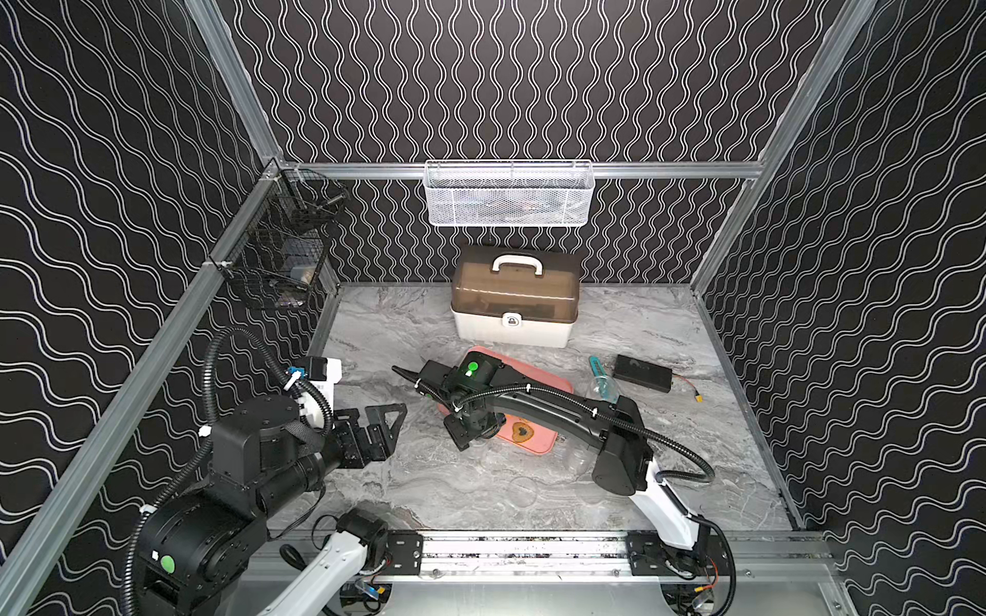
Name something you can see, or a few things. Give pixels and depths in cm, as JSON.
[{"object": "black battery pack with cable", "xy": [652, 376], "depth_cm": 100.2}]
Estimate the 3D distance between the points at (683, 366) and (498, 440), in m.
0.545
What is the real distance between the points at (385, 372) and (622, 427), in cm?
66.7
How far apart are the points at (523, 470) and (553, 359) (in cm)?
31.8
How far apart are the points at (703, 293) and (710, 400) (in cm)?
42.3
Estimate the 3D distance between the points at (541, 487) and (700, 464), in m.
0.472
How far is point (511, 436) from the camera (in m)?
0.909
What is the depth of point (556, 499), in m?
0.827
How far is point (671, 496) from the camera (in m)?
0.588
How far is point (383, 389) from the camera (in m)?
0.991
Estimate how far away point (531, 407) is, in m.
0.542
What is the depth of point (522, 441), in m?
0.898
